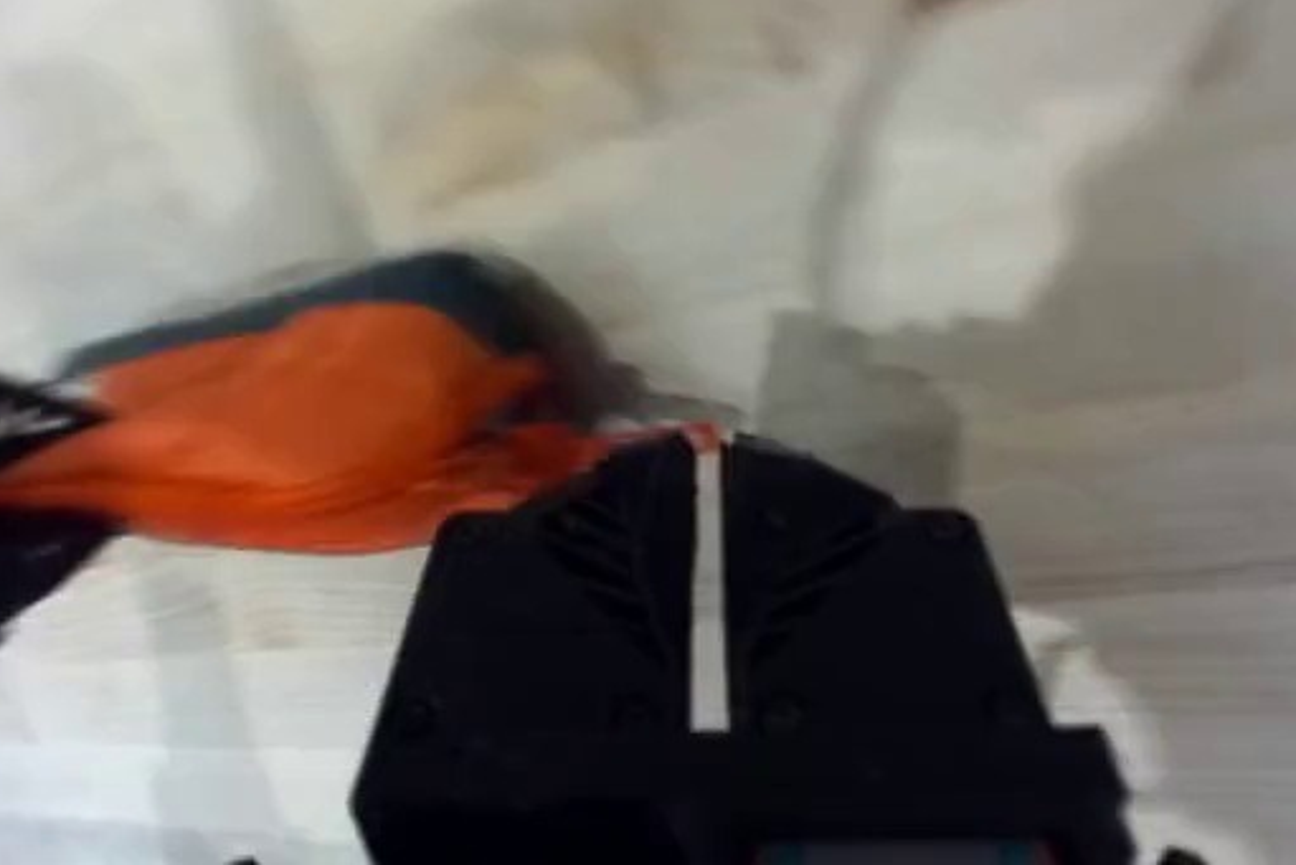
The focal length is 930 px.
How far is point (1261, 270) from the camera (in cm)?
18.8
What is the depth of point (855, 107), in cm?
21.2
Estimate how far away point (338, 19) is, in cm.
26.7
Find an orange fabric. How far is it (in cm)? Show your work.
Location: (292, 442)
Endpoints: (282, 328), (282, 549)
Apparent size = 549 - 328 = 221 px
Actual size ≈ 5.6 cm
Distance = focal length × actual size / apparent size = 930 × 5.6 / 221 = 23.6 cm
